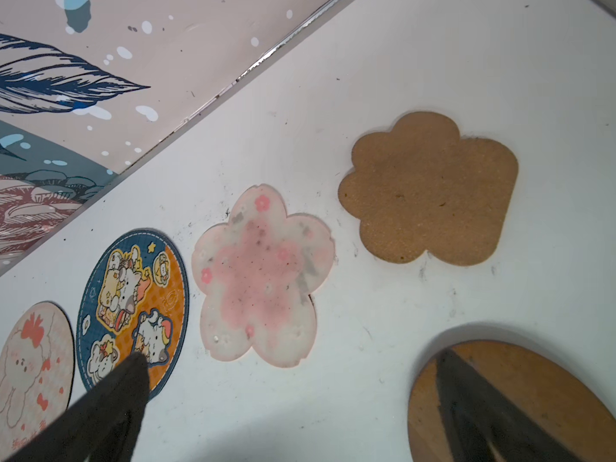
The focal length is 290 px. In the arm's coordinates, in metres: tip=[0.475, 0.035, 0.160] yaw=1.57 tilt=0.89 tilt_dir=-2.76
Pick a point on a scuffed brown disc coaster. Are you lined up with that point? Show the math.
Scuffed brown disc coaster: pixel (498, 405)
Spot straight below the gripper: (374, 336)
Offset right in the image: about 0.056 m
Offset up in the image: about -0.003 m
Image right, in the arm's axes = (cos(yaw), sin(yaw)) = (cos(1.57), sin(1.57)) = (0.001, 1.000)
Image up, in the arm's axes = (-sin(yaw), cos(yaw)) = (-1.000, 0.001)
Move = offset right * image right + offset up * image up = 0.056 * (0.001, 1.000) + (-0.003) * (-1.000, 0.001) = (0.003, 0.056) m
Target = tip + move = (0.475, 0.035) + (0.003, 0.056) = (0.478, 0.091) m
Distance to move = sqrt(0.003^2 + 0.056^2) = 0.056 m
Lined up (within 0.02 m)? 0.056 >= 0.02, so no
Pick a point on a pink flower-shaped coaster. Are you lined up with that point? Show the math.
Pink flower-shaped coaster: pixel (263, 258)
Spot straight below the gripper: (374, 336)
Offset right in the image: about -0.097 m
Offset up in the image: about 0.060 m
Image right, in the arm's axes = (cos(yaw), sin(yaw)) = (cos(1.57), sin(1.57)) = (0.001, 1.000)
Image up, in the arm's axes = (-sin(yaw), cos(yaw)) = (-1.000, 0.001)
Move = offset right * image right + offset up * image up = -0.097 * (0.001, 1.000) + 0.060 * (-1.000, 0.001) = (-0.060, -0.097) m
Target = tip + move = (0.475, 0.035) + (-0.060, -0.097) = (0.415, -0.062) m
Distance to move = sqrt((-0.060)^2 + (-0.097)^2) = 0.114 m
Lined up (within 0.02 m)? 0.114 >= 0.02, so no
